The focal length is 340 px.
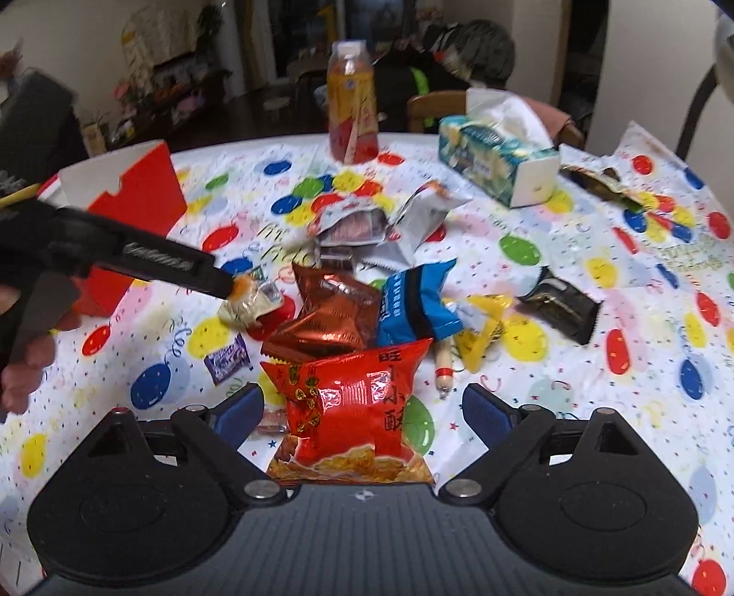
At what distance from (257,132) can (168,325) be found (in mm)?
2929

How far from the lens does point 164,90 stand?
8.621 ft

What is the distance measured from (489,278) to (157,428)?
0.299 meters

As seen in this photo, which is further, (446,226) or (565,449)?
(446,226)

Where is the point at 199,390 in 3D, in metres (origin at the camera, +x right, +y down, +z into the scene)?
(-0.128, 0.067, 0.243)

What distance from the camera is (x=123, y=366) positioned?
10.12 inches

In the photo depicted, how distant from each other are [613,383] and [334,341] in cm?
23.1

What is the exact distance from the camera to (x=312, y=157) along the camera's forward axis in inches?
20.02

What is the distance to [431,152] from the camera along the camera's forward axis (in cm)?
50.3

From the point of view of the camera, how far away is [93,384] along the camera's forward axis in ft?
0.798

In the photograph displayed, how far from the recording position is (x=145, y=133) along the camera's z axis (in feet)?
7.783

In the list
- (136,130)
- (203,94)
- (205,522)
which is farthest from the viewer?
(203,94)

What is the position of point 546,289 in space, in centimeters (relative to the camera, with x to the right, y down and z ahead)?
(15.9, -1.4, 26.7)

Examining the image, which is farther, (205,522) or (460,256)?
(460,256)

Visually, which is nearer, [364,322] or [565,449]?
[565,449]

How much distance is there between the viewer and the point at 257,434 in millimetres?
220

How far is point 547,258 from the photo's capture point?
0.327 metres

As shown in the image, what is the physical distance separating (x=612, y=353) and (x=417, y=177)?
335mm

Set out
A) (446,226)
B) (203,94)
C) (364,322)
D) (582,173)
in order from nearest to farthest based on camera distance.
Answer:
1. (364,322)
2. (446,226)
3. (582,173)
4. (203,94)

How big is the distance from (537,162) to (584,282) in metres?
0.161

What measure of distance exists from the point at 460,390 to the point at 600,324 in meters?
0.151

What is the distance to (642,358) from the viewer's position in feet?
0.774

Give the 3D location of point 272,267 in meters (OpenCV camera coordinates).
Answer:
(-0.090, -0.039, 0.333)
